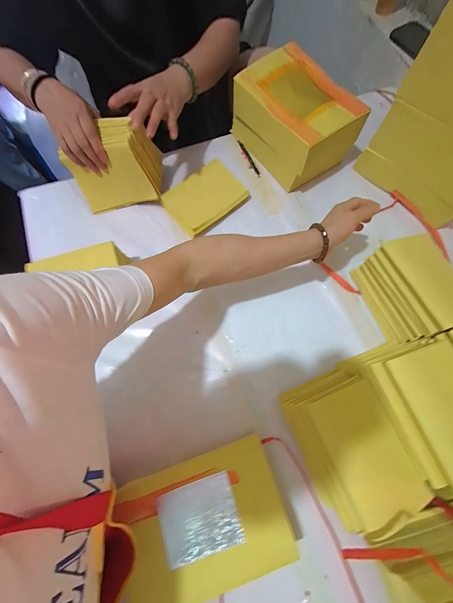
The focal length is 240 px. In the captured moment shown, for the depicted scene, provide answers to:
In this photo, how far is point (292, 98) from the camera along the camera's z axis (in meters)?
0.482

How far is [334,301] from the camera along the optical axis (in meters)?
0.486

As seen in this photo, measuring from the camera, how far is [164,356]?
1.493ft

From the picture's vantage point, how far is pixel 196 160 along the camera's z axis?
624 mm

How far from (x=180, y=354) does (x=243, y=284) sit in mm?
185

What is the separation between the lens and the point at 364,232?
0.532 meters

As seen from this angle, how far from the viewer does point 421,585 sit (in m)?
0.233

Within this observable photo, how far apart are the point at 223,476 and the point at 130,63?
98.1 cm

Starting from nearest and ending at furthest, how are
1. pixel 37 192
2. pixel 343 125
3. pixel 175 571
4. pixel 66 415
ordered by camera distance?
pixel 66 415 < pixel 175 571 < pixel 343 125 < pixel 37 192

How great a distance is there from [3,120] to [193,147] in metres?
1.134

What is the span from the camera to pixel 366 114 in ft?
1.603

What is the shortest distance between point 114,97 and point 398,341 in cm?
63.2

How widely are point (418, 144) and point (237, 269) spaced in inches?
18.85

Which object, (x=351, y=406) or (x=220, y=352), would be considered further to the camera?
(x=220, y=352)

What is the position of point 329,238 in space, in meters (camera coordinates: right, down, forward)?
(0.151, -0.090, 0.358)

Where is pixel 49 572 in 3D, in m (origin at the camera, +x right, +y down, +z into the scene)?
(-0.131, 0.202, 0.164)

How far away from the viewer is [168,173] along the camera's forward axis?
57.1 cm

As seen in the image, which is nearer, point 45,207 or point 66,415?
point 66,415

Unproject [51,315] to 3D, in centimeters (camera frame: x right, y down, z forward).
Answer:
(-13.3, 1.2, 17.9)

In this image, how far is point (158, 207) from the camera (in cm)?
55.7

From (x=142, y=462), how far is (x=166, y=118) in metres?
0.628

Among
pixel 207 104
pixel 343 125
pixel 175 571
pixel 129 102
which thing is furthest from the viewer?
pixel 207 104

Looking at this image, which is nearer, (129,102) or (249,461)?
(249,461)
